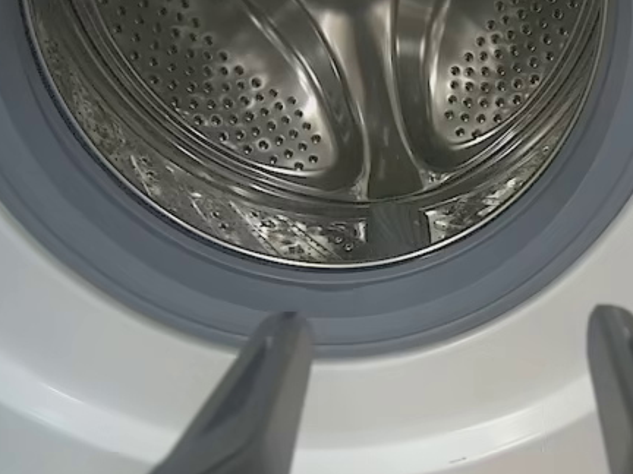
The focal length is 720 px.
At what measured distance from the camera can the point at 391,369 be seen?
16.87 inches

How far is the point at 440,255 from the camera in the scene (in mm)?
426

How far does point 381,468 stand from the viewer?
447 mm

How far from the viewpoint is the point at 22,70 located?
0.372 m

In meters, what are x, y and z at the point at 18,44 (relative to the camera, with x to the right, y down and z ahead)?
(-0.137, -0.090, 0.364)

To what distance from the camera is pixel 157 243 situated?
0.423 meters

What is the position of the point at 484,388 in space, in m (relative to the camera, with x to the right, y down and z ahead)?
(0.102, 0.093, 0.423)

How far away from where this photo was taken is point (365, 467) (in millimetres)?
451

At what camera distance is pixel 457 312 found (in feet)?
1.316

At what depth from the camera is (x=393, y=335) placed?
0.417 metres

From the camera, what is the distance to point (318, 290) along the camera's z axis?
0.419 metres

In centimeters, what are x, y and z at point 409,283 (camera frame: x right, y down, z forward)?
(5.4, 2.7, 41.0)

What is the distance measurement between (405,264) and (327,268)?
4.5 centimetres
